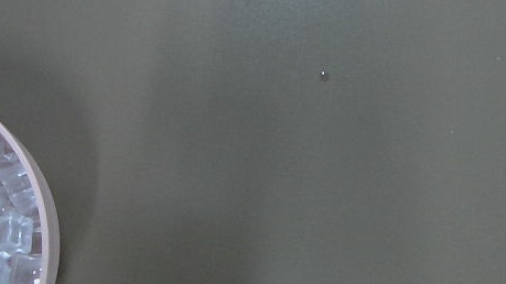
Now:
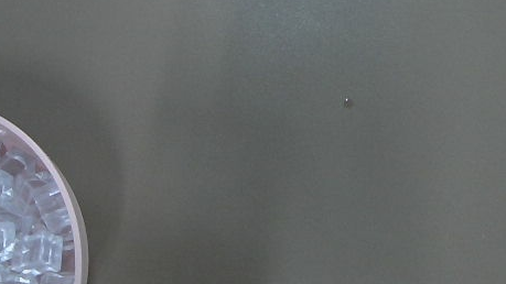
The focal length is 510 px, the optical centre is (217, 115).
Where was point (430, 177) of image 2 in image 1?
[408, 149]
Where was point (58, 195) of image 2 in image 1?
[26, 175]
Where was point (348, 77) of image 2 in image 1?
[324, 50]
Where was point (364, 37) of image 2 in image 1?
[339, 10]
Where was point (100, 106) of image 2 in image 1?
[72, 86]
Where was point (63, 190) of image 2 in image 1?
[28, 169]
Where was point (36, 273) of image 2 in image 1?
[6, 256]
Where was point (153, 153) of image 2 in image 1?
[127, 132]
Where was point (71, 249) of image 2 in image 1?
[40, 231]
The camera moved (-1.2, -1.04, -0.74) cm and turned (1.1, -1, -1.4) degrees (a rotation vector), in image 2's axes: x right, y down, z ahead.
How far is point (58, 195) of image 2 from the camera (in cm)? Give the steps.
In image 1: (26, 175)
Lens distortion: small
With the camera's turn undone = (26, 175) rotated by (-1.1, 1, 1.4) degrees = (34, 180)
Parallax in x = 34 - 58 = -24 px
Pixels from centre = 34 - 217 = -183 px
Depth = (focal length × move right - pixels from centre × move ahead) / parallax = (510 × (-1.2) - (-183) × (-0.74)) / (-24) = (-612 - 135.42) / (-24) = -747.42 / (-24) = 31.1 cm
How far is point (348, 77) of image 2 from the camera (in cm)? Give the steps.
In image 1: (324, 50)
Lens distortion: small
With the camera's turn undone = (324, 50) rotated by (-1.1, 1, 1.4) degrees = (335, 62)
Parallax in y = 62 - 77 = -15 px
Pixels from centre = 62 - 115 = -53 px
Depth = (focal length × move down - pixels from centre × move ahead) / parallax = (510 × (-1.04) - (-53) × (-0.74)) / (-15) = (-530.4 - 39.22) / (-15) = -569.62 / (-15) = 38.0 cm
